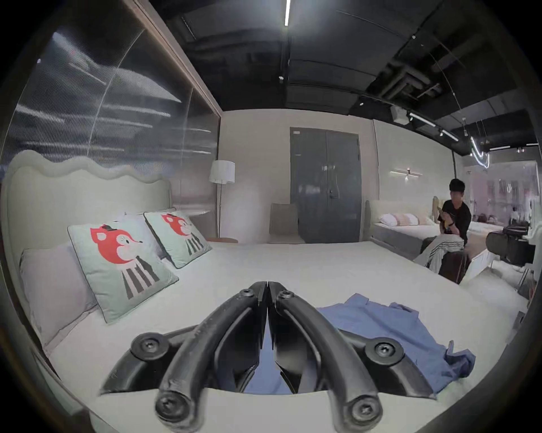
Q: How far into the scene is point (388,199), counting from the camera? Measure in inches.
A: roughly 112 in
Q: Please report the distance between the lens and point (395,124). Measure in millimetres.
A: roughly 2723 mm
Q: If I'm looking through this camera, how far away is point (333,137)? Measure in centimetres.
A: roughly 280 cm
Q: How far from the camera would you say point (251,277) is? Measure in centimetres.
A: roughly 76 cm
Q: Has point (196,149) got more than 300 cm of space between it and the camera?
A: nope
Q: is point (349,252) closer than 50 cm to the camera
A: nope
